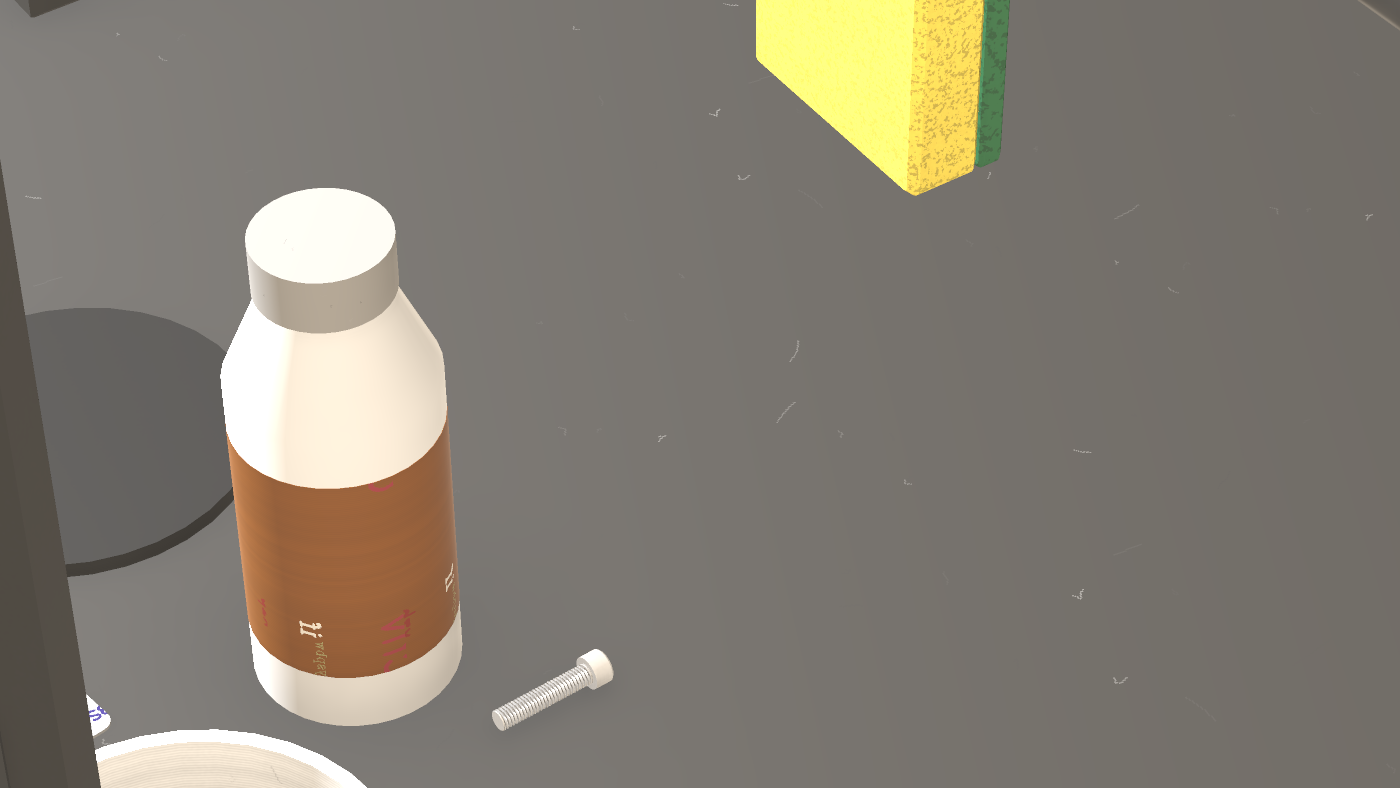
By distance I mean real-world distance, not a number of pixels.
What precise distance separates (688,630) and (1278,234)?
0.200 m

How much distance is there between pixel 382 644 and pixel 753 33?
262mm

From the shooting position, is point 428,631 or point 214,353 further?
point 214,353

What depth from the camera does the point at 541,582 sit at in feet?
2.816

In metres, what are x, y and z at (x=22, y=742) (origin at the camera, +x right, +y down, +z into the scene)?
(-0.090, 0.046, 0.509)

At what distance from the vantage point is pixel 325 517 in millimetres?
784

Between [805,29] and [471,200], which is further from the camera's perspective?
[471,200]

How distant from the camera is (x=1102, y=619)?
0.849m

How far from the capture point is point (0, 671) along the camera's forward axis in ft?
1.643

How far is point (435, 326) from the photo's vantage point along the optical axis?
3.031ft

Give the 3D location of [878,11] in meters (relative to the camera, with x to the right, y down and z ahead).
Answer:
(0.037, -0.080, 0.801)

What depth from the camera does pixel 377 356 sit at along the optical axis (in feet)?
2.522

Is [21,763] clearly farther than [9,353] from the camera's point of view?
Yes

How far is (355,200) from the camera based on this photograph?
77.2cm

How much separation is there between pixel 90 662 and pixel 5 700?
1.112 feet

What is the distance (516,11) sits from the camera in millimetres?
1019
